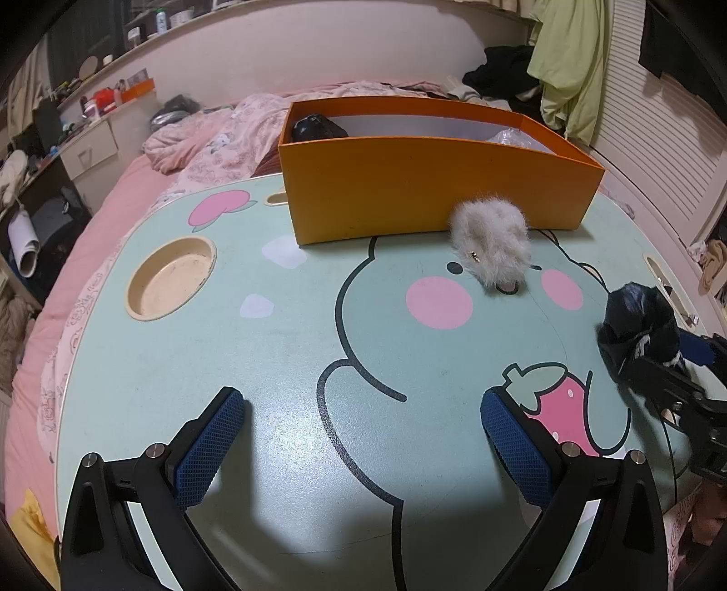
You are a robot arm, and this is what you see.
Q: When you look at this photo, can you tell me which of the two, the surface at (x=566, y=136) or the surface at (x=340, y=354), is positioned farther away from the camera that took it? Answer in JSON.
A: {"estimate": "surface at (x=566, y=136)"}
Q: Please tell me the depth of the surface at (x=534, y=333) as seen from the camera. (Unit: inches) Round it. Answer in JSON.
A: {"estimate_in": 5}
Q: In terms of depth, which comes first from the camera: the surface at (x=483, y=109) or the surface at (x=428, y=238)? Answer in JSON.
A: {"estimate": "surface at (x=428, y=238)"}
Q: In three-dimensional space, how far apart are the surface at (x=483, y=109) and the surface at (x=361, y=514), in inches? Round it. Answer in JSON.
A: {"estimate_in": 13}
